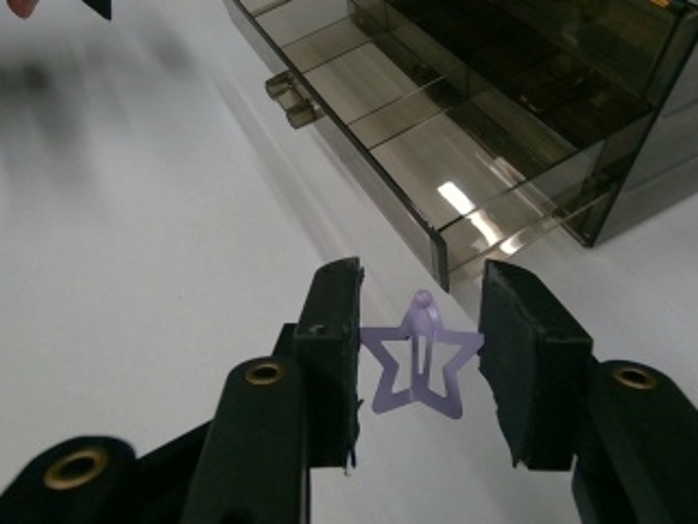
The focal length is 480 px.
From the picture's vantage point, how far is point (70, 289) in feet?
0.74

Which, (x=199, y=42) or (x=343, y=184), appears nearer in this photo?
(x=343, y=184)

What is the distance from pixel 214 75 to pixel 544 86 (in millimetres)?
215

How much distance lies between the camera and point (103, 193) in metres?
0.26

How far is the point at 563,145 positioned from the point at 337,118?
0.306 ft

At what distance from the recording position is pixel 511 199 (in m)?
0.15

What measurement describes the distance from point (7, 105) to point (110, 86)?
0.217ft

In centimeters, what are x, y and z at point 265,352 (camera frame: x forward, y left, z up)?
(19.3, 3.3, -3.7)

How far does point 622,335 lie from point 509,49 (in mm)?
125

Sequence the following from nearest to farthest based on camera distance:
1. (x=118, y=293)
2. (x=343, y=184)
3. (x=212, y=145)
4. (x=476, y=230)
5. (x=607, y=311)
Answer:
(x=476, y=230) < (x=607, y=311) < (x=118, y=293) < (x=343, y=184) < (x=212, y=145)

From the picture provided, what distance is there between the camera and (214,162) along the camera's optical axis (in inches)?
10.37

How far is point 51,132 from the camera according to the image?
11.72 inches

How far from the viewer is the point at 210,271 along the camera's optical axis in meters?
0.22

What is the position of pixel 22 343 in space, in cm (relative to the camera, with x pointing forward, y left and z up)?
(21.1, 14.0, -3.5)

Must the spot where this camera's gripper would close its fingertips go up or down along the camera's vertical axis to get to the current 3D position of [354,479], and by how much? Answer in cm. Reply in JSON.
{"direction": "down", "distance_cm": 6.8}

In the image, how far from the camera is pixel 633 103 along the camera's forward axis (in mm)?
151

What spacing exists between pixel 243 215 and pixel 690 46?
189 mm

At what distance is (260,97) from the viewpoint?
29.4cm

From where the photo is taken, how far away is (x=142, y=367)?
0.645 ft

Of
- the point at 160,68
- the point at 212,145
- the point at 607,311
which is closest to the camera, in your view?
the point at 607,311

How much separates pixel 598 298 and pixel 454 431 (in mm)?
82

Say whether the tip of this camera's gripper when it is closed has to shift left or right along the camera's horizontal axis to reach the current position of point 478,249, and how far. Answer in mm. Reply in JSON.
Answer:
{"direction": "right", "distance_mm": 30}

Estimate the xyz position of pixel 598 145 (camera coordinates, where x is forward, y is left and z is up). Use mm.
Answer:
(155, -85, 40)

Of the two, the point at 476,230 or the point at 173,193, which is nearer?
the point at 476,230

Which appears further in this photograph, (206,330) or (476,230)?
(206,330)

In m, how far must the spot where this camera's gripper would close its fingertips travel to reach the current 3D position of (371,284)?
0.09

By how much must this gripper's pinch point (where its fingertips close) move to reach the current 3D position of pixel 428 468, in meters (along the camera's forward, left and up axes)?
(0.048, -0.012, -0.064)
